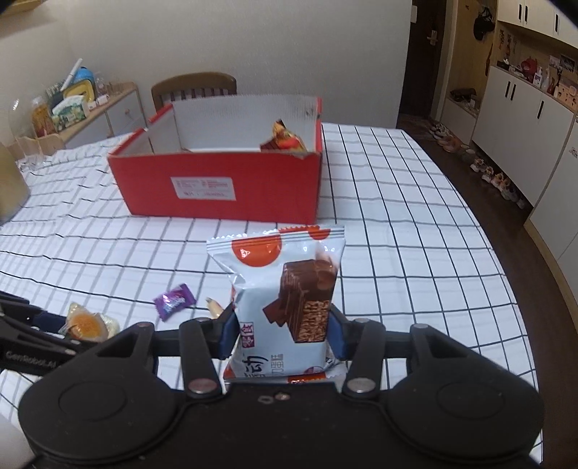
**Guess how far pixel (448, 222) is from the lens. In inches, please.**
13 inches from the camera.

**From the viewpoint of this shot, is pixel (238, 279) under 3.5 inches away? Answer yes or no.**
no

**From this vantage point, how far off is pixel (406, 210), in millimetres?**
357 millimetres or so.

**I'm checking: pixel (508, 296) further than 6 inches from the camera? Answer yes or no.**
yes

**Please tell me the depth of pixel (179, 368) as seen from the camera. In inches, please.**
Estimated at 8 inches.

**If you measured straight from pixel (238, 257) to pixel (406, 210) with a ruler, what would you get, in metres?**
0.31 metres or so.

